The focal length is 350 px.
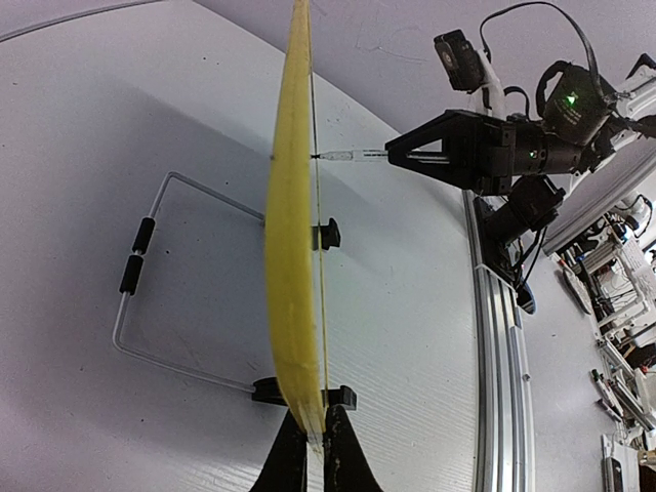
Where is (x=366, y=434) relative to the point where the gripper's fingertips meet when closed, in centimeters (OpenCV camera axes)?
(3.6, 9.9, 14.7)

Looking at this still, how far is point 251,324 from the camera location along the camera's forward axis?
25.0 centimetres

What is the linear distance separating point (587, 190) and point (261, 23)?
0.798m

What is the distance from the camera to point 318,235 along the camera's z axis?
1.054 ft

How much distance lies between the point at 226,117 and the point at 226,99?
0.040m

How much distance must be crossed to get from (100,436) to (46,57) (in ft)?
1.297

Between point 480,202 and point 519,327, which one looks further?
point 480,202

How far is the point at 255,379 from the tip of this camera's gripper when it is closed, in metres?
0.146

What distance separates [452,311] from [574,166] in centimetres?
21.8

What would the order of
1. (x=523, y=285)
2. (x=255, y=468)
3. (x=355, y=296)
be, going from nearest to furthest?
(x=255, y=468) → (x=355, y=296) → (x=523, y=285)

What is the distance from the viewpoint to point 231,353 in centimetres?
22.8

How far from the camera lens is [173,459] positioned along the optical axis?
6.47 inches

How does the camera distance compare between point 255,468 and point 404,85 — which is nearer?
point 255,468

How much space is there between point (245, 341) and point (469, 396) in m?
0.249

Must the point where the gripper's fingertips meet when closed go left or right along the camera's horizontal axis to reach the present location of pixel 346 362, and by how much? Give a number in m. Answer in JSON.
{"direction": "right", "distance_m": 0.022}

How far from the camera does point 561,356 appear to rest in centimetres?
48.4

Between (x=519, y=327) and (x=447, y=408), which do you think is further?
(x=519, y=327)

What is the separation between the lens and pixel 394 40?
1.877 ft

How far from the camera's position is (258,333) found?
249 millimetres

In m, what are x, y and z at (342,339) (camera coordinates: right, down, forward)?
(0.020, 0.084, 0.285)

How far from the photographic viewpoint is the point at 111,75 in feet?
1.050

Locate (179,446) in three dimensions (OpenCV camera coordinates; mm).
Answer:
(-83, 123, 171)

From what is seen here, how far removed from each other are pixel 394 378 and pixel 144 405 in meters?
0.206

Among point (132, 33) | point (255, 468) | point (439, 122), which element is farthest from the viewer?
point (132, 33)

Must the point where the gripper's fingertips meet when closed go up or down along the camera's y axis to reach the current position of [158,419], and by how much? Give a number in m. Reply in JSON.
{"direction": "down", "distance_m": 0.056}

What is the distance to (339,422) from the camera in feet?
0.262

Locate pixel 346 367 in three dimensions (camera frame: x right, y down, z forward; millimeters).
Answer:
(22, 104, 270)
